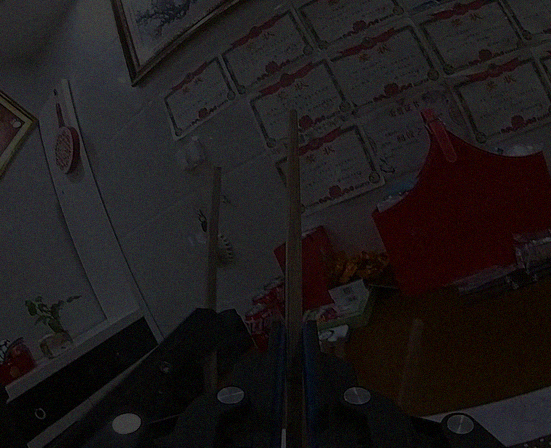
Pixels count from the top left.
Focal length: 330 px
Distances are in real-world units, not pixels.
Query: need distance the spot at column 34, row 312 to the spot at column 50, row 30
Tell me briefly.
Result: roughly 154.9 cm
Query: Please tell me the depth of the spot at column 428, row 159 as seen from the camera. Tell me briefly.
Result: Approximately 60.2 cm.
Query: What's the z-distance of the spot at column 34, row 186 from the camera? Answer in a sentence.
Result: That's 137.0 cm.
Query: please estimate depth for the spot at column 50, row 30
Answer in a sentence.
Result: That's 136.4 cm.
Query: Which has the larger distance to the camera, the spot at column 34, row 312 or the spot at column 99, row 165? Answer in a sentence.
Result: It would be the spot at column 99, row 165.
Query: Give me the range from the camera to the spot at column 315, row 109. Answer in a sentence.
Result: It's about 89.0 cm away.
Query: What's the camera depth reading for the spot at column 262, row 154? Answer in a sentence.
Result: That's 99.0 cm.
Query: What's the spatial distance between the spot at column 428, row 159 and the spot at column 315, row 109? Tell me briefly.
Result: Somewhere around 39.5 cm.
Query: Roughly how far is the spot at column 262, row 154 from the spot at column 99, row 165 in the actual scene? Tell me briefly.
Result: About 82.1 cm.
